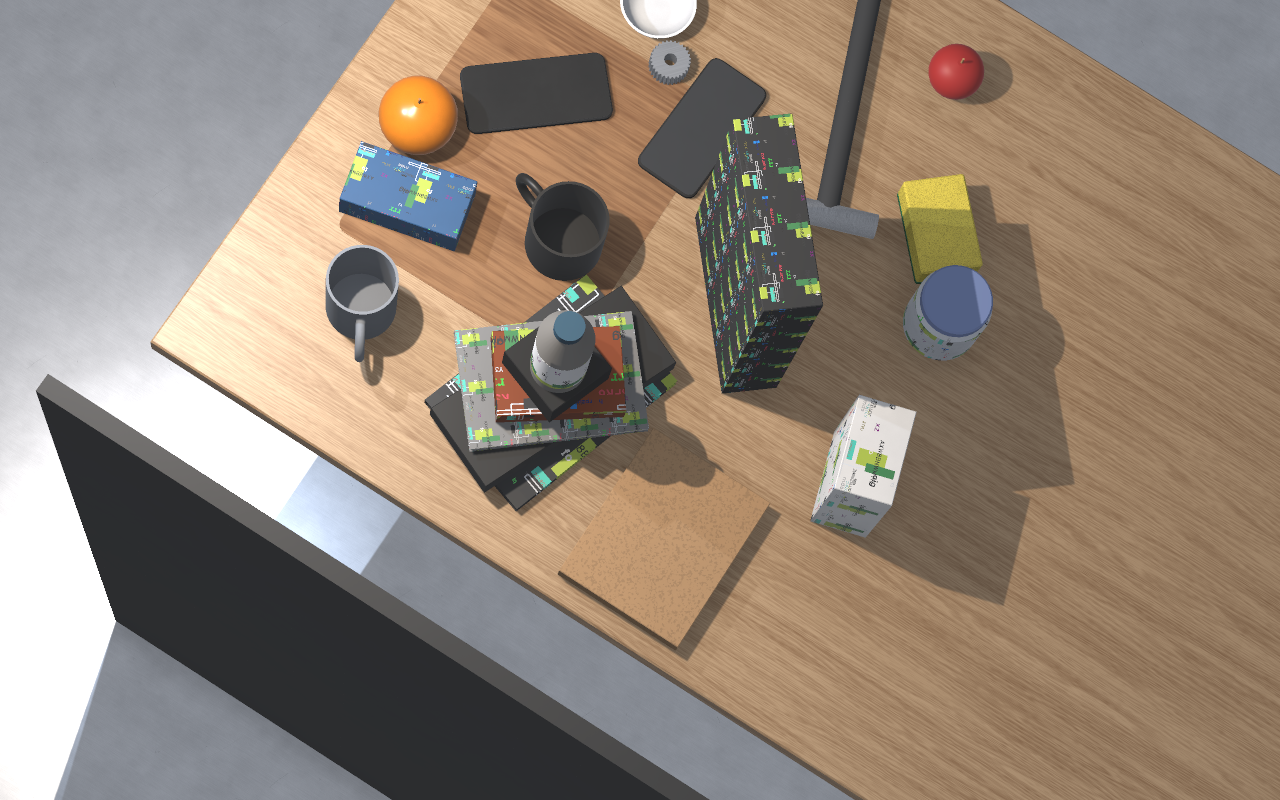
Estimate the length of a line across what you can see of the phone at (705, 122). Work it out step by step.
Actual span ≈ 15.1 cm
Opposite edges: (662, 182), (741, 74)
Apparent span = √((741 - 662)² + (182 - 74)²) = 134 px
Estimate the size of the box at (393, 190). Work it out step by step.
Actual span ≈ 13.0 cm
Opposite edges: (348, 175), (466, 216)
Apparent span = √((466 - 348)² + (216 - 175)²) = 125 px
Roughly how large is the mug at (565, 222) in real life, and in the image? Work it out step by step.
Actual span ≈ 10.2 cm
Opposite edges: (560, 182), (573, 279)
Apparent span = √((573 - 560)² + (279 - 182)²) = 98 px
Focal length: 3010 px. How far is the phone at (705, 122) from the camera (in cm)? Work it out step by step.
Distance from the camera = focal length × actual span / apparent span = 3010 × 15.1 / 134 = 339.2 cm
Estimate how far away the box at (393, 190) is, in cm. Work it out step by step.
Distance from the camera = focal length × actual span / apparent span = 3010 × 13.0 / 125 = 313.0 cm
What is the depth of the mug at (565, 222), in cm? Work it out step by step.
Distance from the camera = focal length × actual span / apparent span = 3010 × 10.2 / 98 = 313.3 cm
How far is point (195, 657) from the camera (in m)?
3.82
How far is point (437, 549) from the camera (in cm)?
402.4
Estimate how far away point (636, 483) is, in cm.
310.2
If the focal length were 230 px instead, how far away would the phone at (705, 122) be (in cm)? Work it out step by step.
Distance from the camera = focal length × actual span / apparent span = 230 × 15.1 / 134 = 25.9 cm
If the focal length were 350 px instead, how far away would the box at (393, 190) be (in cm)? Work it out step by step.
Distance from the camera = focal length × actual span / apparent span = 350 × 13.0 / 125 = 36.4 cm
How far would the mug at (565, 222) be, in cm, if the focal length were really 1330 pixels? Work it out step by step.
Distance from the camera = focal length × actual span / apparent span = 1330 × 10.2 / 98 = 138.4 cm
